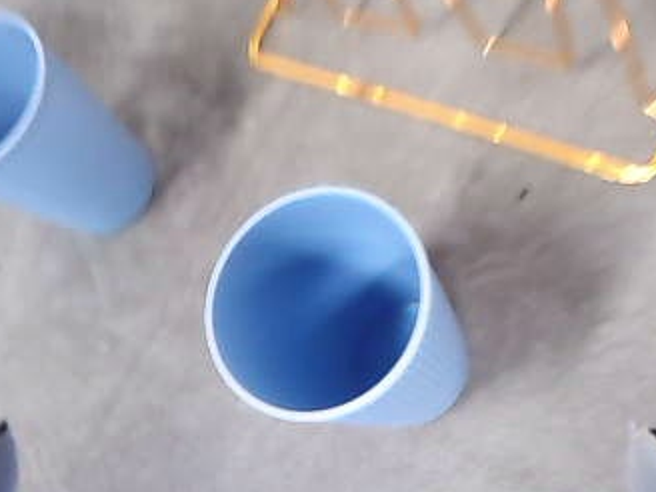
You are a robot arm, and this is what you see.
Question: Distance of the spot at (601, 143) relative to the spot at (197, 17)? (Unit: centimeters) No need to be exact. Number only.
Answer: 24

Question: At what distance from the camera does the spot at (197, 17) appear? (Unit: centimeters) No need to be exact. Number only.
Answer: 51

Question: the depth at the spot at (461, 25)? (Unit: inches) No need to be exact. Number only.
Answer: 17

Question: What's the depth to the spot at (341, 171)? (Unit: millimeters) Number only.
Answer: 442

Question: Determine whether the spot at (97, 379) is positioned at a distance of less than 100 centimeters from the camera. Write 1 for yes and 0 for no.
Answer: 1

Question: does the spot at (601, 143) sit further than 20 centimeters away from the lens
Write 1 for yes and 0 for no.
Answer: 1

